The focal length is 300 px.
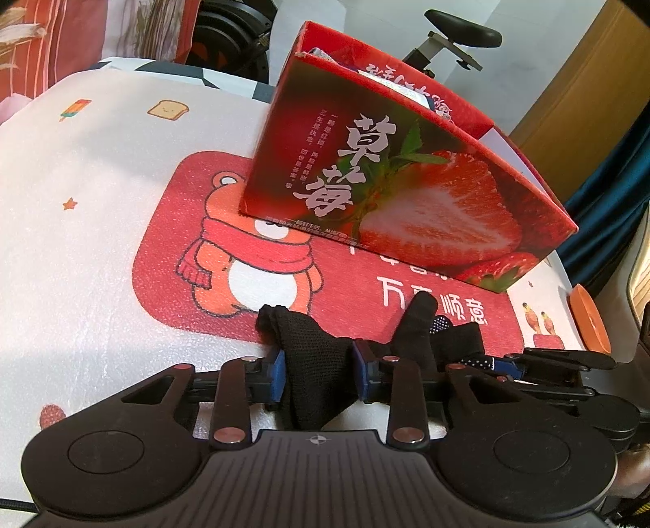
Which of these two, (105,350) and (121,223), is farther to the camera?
(121,223)

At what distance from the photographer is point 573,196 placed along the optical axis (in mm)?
709

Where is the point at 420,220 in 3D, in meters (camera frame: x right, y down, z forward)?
(0.080, -0.042, 0.228)

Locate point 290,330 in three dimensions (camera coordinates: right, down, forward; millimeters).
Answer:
(-15, 28, 149)

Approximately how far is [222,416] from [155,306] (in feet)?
0.380

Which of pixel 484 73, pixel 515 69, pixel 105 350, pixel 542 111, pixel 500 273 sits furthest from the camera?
pixel 484 73

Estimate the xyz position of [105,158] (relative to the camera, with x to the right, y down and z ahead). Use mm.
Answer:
(-184, -99, 198)

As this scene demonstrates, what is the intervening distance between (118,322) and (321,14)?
1.013 meters

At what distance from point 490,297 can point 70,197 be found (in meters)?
0.414

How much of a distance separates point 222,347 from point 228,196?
126mm

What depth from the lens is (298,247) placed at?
230 mm

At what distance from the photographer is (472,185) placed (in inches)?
7.73

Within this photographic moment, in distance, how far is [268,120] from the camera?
164mm

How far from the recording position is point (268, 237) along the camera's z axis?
0.733 feet

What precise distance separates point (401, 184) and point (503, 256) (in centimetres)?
14.6

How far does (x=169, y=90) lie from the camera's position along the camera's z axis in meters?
0.296

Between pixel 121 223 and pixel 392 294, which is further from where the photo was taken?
pixel 392 294

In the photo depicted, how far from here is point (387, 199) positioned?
0.211m

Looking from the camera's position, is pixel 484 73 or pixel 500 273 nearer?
pixel 500 273

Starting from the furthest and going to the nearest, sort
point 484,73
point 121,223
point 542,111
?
point 484,73 → point 542,111 → point 121,223

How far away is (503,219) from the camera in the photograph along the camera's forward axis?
0.222 metres

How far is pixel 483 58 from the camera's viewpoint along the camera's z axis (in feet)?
2.536

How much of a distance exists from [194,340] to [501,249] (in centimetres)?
26.9
